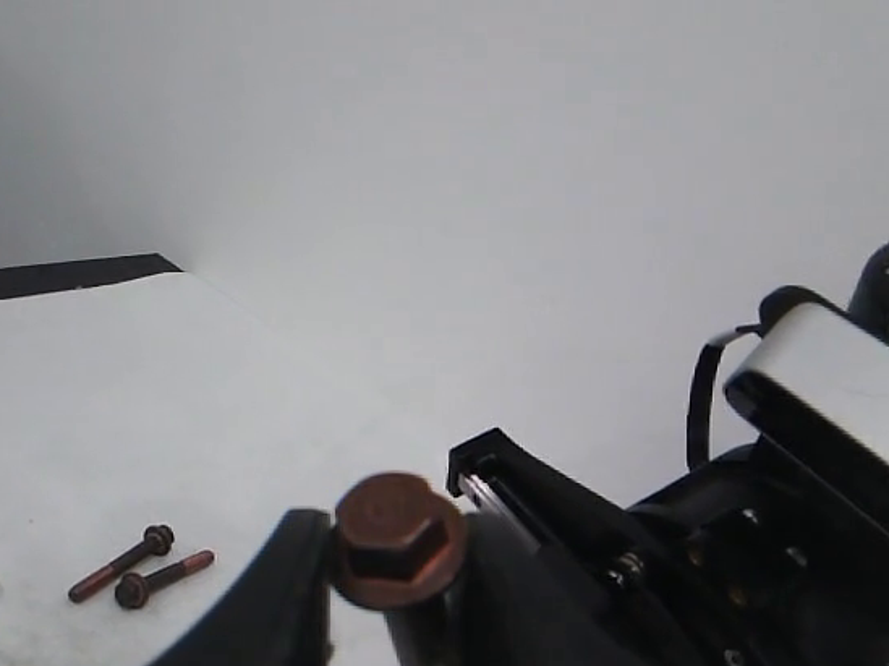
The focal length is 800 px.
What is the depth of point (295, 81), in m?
0.779
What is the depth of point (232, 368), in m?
0.751
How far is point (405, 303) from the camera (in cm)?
77.3
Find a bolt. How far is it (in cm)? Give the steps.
Location: (159, 538)
Endpoints: (76, 604), (170, 529)
Span in the image = √((170 − 76)² + (604 − 529)²) = 120 px
Physical span ≈ 7.1 cm
Distance from the camera = focal length × physical span ÷ span in the image = 800 × 7.1 ÷ 120 = 47.3 cm
